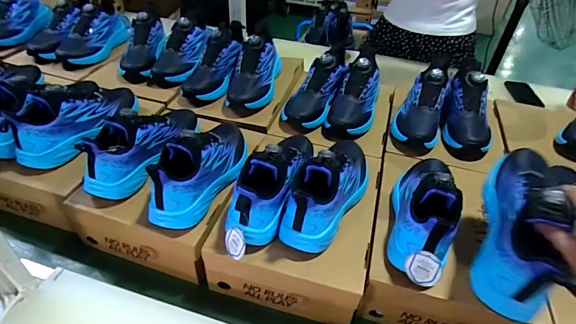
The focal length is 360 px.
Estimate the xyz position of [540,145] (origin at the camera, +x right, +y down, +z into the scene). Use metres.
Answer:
(0.566, -0.036, 0.809)

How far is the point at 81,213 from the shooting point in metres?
0.621

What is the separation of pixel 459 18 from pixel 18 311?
128.8cm

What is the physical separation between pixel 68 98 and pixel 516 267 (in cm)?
75.7

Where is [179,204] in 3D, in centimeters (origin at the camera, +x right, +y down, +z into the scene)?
(-16.5, 6.5, 55.1)

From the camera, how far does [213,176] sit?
60.9cm

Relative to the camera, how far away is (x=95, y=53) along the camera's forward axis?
1004mm

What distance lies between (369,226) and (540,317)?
0.857 ft

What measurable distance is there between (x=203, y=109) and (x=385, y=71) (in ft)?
1.871

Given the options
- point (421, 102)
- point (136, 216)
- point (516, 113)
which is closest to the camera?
point (136, 216)

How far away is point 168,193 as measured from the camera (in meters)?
0.535

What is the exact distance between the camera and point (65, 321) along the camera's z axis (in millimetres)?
531

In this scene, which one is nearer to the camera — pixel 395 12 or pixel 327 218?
pixel 327 218

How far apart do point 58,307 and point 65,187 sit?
215 millimetres

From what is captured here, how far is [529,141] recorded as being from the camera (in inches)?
32.59

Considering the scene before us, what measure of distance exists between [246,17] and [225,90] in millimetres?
409

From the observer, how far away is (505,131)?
33.37 inches

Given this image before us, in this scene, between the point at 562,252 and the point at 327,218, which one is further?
the point at 327,218

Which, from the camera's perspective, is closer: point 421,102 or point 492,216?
point 492,216

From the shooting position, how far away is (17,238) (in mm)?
717

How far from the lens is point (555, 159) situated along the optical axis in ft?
2.560

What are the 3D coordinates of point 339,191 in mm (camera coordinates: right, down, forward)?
(79, 45, 550)

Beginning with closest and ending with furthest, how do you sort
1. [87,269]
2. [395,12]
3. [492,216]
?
[492,216] < [87,269] < [395,12]
